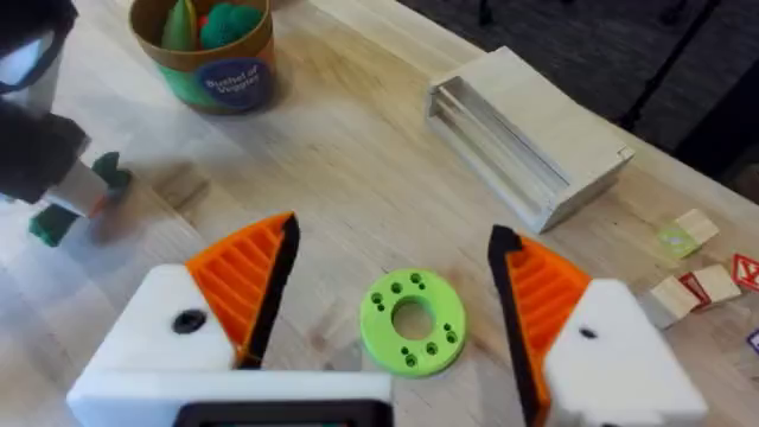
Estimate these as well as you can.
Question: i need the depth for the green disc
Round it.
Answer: 34 cm.

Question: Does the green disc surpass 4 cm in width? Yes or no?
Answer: Yes.

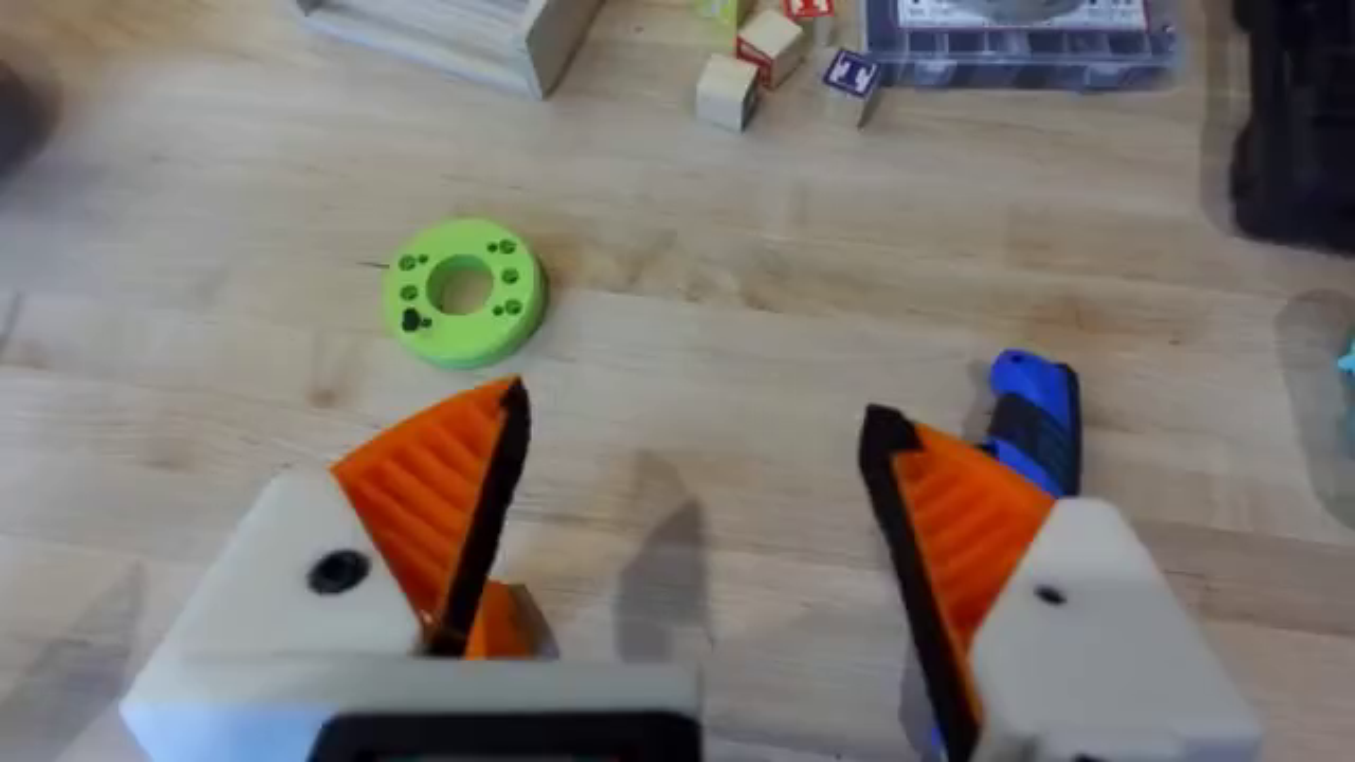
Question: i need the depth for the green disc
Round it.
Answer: 42 cm.

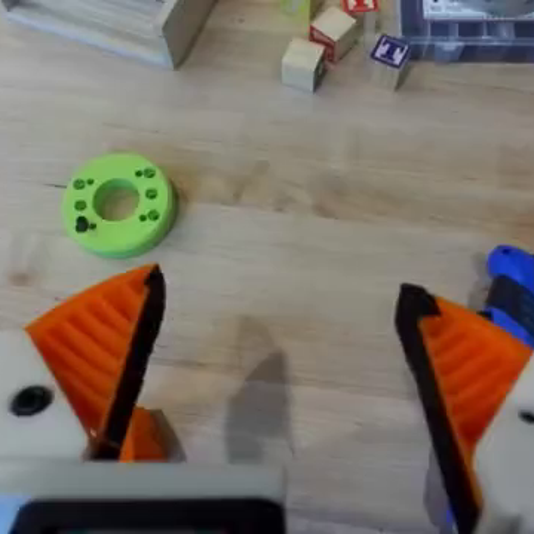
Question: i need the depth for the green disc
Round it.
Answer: 44 cm.

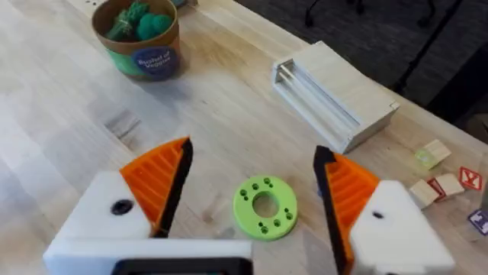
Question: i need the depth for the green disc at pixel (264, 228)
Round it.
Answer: 36 cm.

